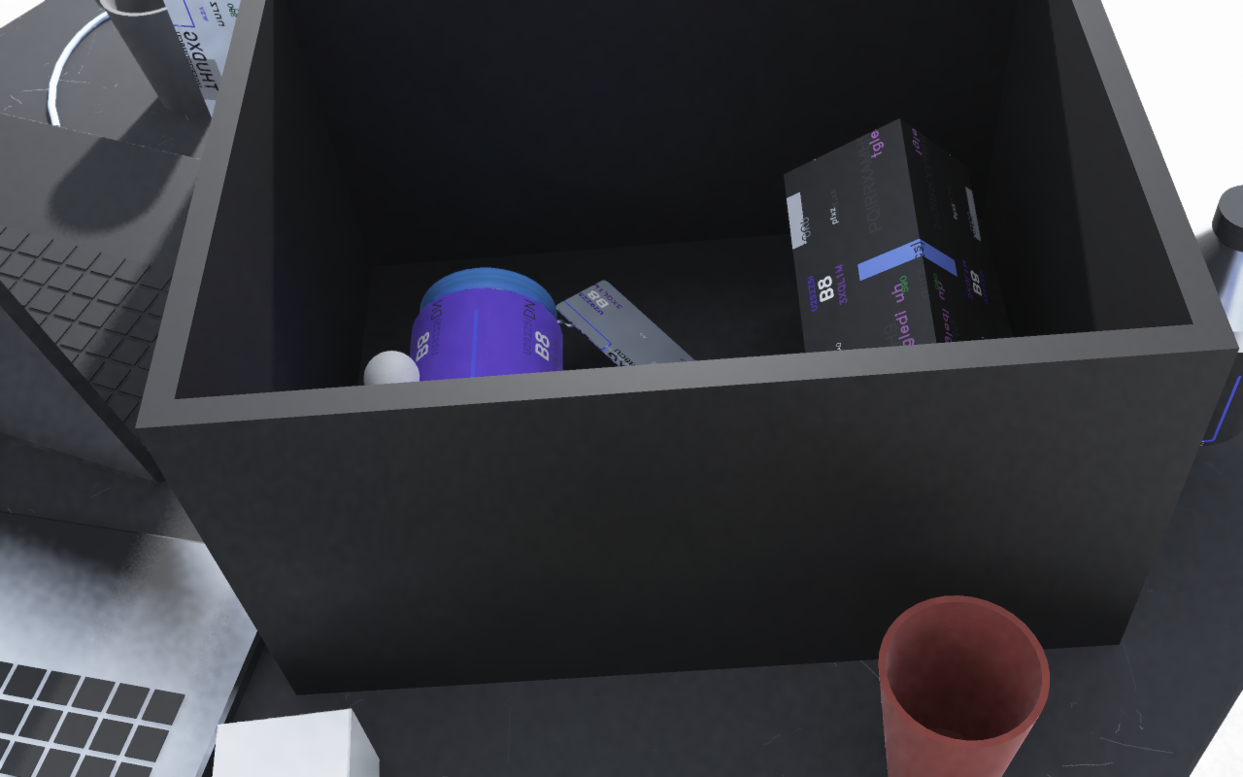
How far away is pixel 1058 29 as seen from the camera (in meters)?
0.641

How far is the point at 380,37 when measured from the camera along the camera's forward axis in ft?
2.374

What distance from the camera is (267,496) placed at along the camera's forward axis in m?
0.547

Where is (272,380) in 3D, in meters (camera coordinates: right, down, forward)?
(-0.162, -0.004, 0.639)

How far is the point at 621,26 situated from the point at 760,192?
145mm

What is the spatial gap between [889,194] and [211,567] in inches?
15.52

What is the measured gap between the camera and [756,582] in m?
0.607

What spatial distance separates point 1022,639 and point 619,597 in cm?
17.3

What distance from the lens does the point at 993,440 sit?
1.733 feet

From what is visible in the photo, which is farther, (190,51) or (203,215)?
(190,51)

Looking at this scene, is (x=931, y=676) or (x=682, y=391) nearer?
(x=682, y=391)

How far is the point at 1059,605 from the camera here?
62.9 centimetres

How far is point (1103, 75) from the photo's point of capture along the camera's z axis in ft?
1.917

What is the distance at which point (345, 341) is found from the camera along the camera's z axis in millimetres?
777

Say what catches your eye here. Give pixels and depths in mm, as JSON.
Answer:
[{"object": "card", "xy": [620, 327], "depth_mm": 767}]

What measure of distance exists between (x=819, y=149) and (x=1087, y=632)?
1.010 feet

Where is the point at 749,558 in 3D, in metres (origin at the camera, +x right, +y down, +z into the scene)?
(0.055, 0.073, 0.591)
